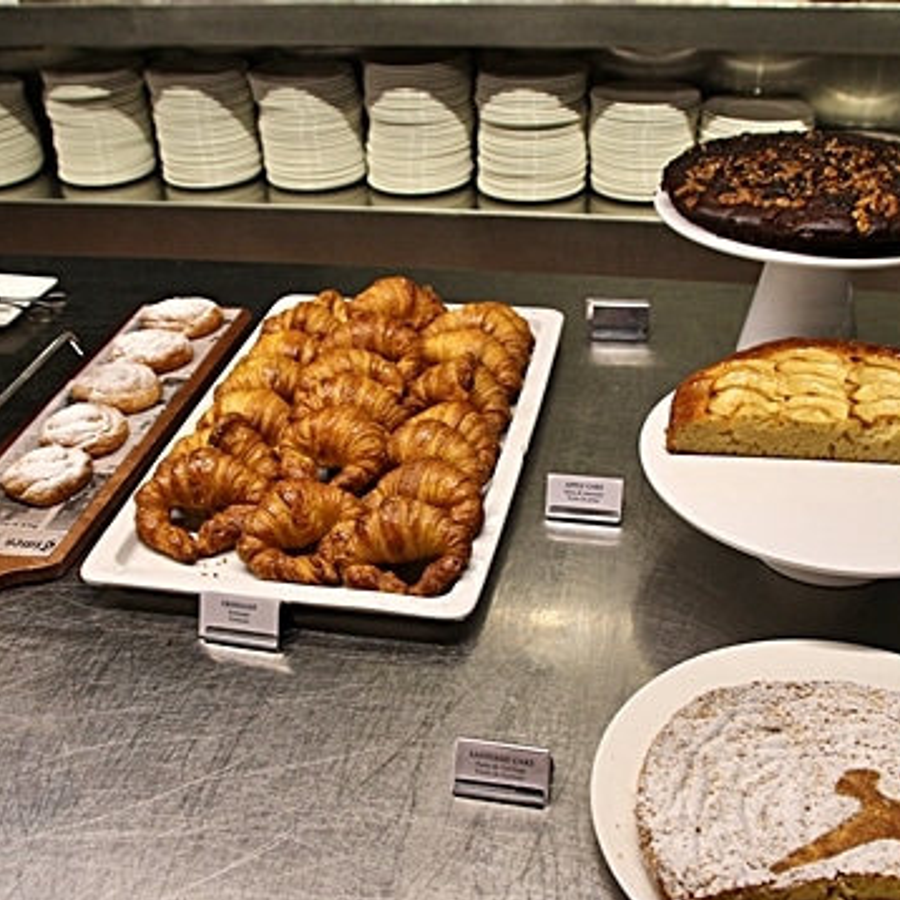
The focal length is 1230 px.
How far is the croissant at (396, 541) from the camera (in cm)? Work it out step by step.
Endpoints: (325, 538), (470, 555)
Real span ≈ 16.5 cm
Span in the image = √((470 − 325)² + (555 − 538)²) = 146 px
Distance from the camera = focal length × real span ÷ span in the image = 1230 × 16.5 ÷ 146 = 139.0 cm
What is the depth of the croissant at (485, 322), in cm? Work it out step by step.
Endpoints: (431, 321), (533, 346)
Real span ≈ 15.4 cm
Span in the image = √((533 − 431)² + (346 − 321)²) = 105 px
Distance from the camera = focal length × real span ÷ span in the image = 1230 × 15.4 ÷ 105 = 180.4 cm
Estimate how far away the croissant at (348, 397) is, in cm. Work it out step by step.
Endpoints: (295, 394), (408, 413)
Real span ≈ 15.1 cm
Span in the image = √((408 − 295)² + (413 − 394)²) = 115 px
Distance from the camera = focal length × real span ÷ span in the image = 1230 × 15.1 ÷ 115 = 161.5 cm
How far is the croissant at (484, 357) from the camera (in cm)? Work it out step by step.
Endpoints: (421, 338), (523, 373)
Real span ≈ 15.2 cm
Span in the image = √((523 − 421)² + (373 − 338)²) = 108 px
Distance from the camera = focal length × real span ÷ span in the image = 1230 × 15.2 ÷ 108 = 173.1 cm
